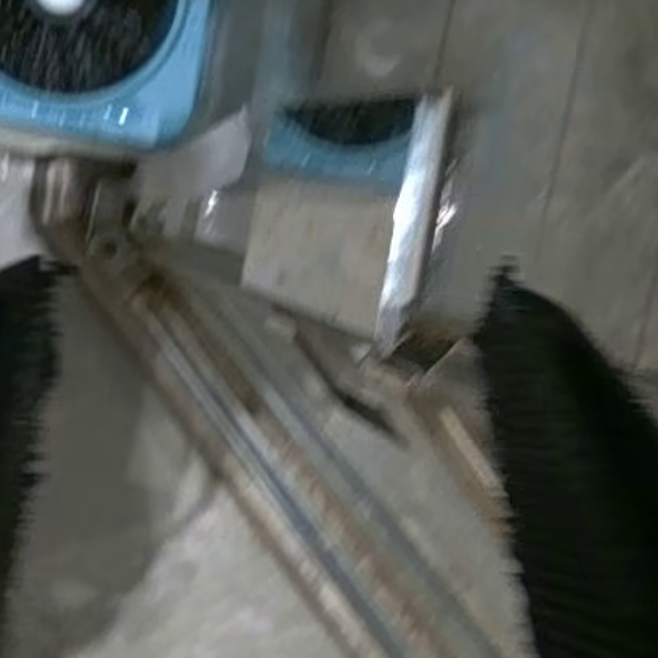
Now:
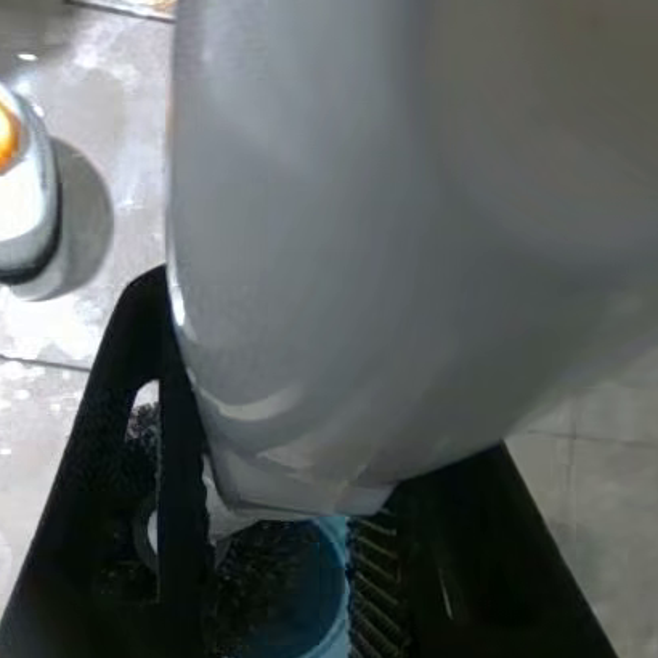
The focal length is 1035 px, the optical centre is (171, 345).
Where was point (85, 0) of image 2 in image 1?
out of view
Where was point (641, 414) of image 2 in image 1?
out of view
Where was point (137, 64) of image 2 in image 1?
out of view
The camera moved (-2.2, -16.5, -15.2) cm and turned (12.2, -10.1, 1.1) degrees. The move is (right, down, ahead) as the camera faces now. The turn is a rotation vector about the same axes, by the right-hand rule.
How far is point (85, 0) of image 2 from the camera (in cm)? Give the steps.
In image 1: out of view, so can't triangulate
Depth by eye ≈ 69.8 cm
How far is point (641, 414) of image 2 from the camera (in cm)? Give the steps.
In image 1: out of view, so can't triangulate
Depth by eye ≈ 68.9 cm
